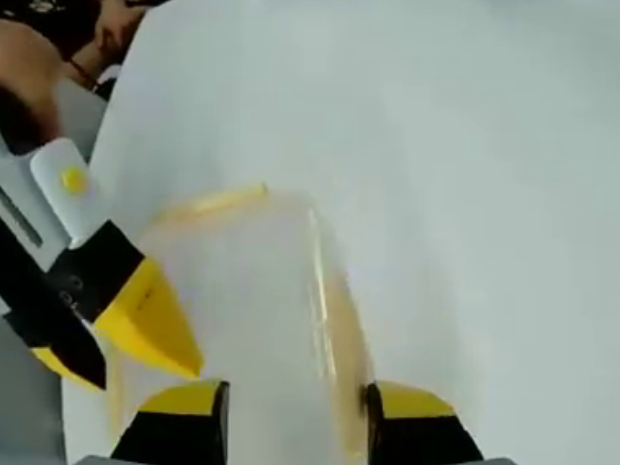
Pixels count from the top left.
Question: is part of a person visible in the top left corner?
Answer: Yes, some of a person's skin and an arm show there.

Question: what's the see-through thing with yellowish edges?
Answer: a clear plastic container, by the look of it

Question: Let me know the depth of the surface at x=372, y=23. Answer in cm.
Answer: 31.4 centimetres.

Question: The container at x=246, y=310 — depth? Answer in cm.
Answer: 21.4 centimetres.

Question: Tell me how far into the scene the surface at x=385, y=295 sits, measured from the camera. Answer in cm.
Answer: 20.0 centimetres.

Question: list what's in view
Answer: white table, clear yellowish container, yellow-and-black gripper parts, part of a person

